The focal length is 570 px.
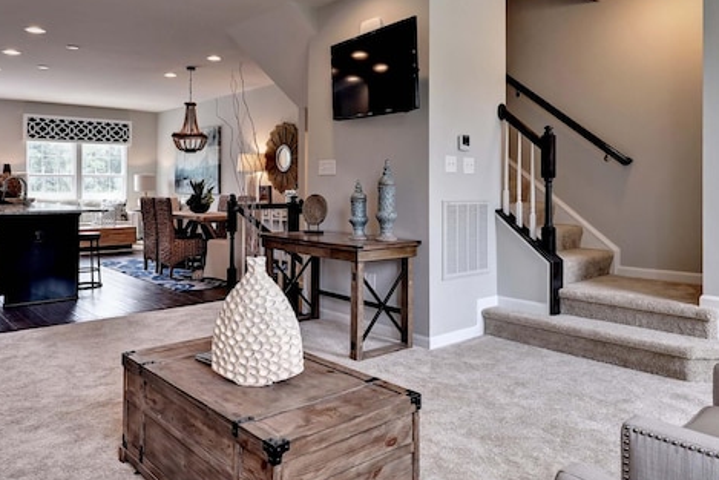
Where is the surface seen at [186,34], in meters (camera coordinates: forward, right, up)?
(5.91, -1.80, 2.13)

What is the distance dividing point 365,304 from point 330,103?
173 centimetres

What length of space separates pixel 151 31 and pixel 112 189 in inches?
265

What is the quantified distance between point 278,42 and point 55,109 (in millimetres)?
7506

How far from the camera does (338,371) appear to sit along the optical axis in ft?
6.68

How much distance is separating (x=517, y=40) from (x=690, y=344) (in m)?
3.50

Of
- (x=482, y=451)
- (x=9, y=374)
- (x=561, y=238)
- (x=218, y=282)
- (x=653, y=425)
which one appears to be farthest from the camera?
(x=218, y=282)

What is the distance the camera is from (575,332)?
13.3 ft

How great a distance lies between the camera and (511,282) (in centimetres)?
470

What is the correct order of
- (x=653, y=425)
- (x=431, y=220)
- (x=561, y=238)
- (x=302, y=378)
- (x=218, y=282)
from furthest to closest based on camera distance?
(x=218, y=282) → (x=561, y=238) → (x=431, y=220) → (x=302, y=378) → (x=653, y=425)

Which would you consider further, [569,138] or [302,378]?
[569,138]

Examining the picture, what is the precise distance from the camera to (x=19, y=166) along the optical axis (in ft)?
34.4

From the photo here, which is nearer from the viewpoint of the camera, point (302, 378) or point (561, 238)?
point (302, 378)

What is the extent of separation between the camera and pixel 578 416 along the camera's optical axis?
115 inches

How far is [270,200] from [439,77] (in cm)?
524

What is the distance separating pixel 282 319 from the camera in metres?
1.85

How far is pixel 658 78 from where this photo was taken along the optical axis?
4874mm

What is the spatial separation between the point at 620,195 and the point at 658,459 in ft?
13.6

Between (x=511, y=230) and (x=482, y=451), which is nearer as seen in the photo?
(x=482, y=451)

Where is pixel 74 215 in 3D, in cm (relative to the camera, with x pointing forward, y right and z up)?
(577, -296, 25)

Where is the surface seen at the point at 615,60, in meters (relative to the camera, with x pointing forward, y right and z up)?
(5.14, 2.20, 1.54)

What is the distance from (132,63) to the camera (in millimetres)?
7283

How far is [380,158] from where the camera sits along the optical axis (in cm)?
453
